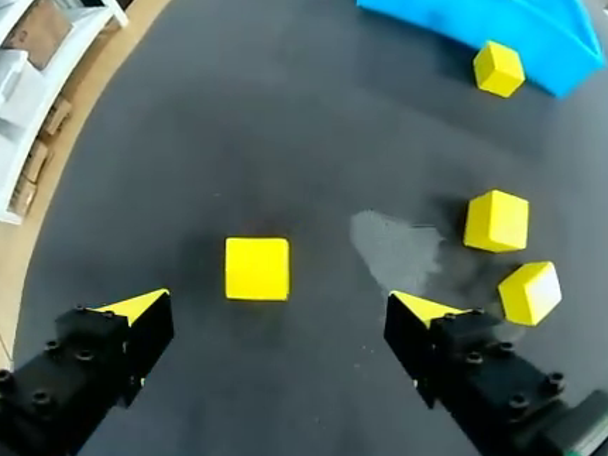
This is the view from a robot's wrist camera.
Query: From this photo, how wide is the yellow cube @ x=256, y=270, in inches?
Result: Around 1.3 inches, I'd say.
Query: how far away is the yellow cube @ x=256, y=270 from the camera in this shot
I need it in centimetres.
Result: About 14.2 centimetres from the camera.
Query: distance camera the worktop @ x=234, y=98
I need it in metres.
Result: 0.203 metres from the camera.
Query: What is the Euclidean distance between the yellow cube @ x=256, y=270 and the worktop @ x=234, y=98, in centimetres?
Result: It's about 12.2 centimetres.
